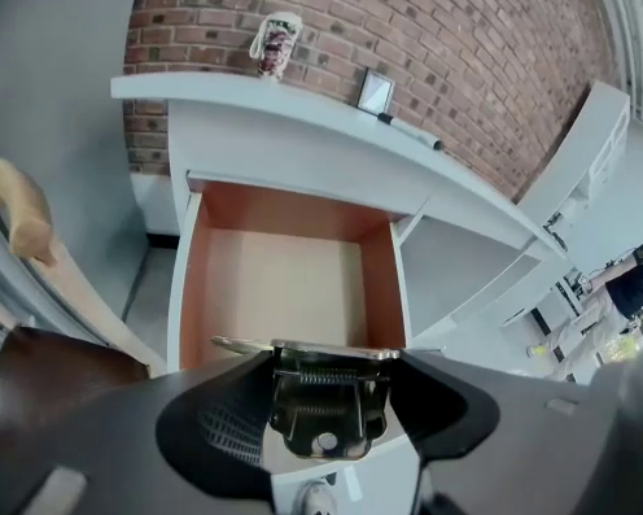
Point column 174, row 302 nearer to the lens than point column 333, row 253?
Yes.
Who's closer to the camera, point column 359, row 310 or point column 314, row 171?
Point column 314, row 171.
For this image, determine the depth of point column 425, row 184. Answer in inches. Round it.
9 inches.
